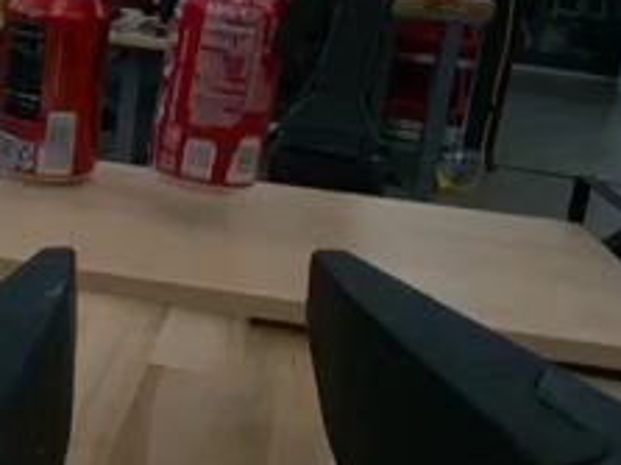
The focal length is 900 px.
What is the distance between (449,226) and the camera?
60.1 centimetres

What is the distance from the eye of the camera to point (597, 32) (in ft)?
17.596

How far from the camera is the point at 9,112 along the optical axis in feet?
1.734

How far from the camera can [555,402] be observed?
75 mm

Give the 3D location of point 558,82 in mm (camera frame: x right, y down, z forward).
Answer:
(1388, -882, 5541)

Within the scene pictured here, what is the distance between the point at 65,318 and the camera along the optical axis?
8.7 cm

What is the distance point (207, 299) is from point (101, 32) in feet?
0.634

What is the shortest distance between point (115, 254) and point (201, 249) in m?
0.051

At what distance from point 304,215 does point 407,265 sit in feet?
0.264

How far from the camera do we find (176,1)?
1.647 ft

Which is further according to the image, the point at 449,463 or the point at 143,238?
the point at 143,238

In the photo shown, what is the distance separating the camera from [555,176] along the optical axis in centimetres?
396.9

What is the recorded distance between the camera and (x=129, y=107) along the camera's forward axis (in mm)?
2956

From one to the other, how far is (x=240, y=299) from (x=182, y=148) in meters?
0.113

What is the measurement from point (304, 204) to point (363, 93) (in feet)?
0.580

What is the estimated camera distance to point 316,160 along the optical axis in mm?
723

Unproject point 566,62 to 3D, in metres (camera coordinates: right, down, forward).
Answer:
(1.404, -0.972, 5.411)

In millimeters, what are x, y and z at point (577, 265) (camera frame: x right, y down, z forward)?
(150, 17, 571)

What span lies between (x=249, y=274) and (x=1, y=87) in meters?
0.202
